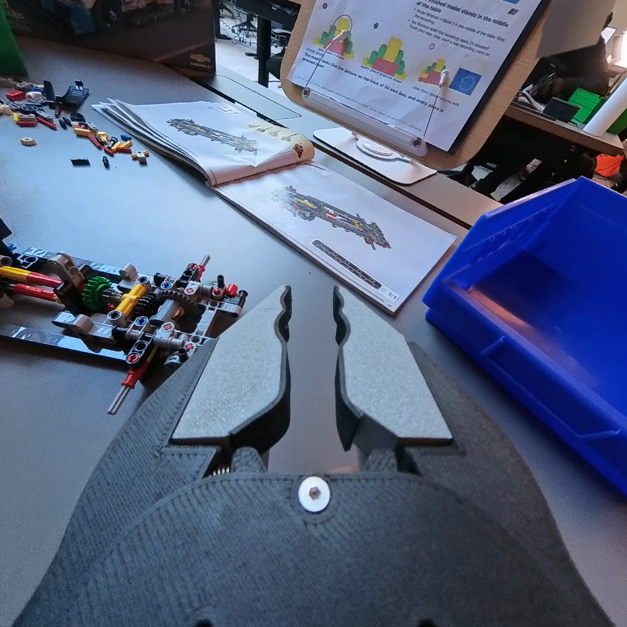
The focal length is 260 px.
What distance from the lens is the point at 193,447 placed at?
62mm

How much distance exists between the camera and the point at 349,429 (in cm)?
7.3

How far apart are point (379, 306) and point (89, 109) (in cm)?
50.4

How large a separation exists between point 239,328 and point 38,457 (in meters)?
0.13

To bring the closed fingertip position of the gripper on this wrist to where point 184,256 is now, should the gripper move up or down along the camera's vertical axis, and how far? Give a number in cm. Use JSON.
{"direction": "up", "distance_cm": 3.9}

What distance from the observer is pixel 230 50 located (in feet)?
12.95

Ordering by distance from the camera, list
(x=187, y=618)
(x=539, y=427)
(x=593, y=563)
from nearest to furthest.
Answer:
(x=187, y=618) → (x=593, y=563) → (x=539, y=427)

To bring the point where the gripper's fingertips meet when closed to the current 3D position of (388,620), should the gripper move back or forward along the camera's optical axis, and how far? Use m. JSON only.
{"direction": "back", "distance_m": 0.116}

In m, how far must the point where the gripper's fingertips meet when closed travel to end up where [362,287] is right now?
0.12

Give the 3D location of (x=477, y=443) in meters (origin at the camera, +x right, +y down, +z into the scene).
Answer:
(0.039, 0.031, 0.063)

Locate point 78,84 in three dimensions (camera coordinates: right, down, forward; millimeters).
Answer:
(-370, -361, 415)

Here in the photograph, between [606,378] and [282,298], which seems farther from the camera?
[606,378]

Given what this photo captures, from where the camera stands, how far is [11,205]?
23.6 centimetres

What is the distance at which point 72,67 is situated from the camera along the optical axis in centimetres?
47.3

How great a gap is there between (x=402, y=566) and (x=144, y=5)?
0.90 m

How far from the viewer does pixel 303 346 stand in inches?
8.15

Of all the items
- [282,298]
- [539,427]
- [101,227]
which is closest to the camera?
[282,298]

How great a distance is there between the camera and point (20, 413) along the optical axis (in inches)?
5.59

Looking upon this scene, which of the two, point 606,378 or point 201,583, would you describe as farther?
point 606,378

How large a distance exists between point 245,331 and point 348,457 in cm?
11.5

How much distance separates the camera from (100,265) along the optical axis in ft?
0.66

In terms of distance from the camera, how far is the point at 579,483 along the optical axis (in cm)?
18.3

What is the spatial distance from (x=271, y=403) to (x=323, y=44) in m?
0.55

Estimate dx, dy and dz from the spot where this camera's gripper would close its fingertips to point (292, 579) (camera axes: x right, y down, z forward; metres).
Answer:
(-0.003, 0.054, -0.113)

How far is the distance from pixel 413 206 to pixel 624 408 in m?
0.33

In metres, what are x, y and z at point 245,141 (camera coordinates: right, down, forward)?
(-0.101, -0.257, 0.393)

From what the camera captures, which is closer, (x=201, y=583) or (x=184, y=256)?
(x=201, y=583)
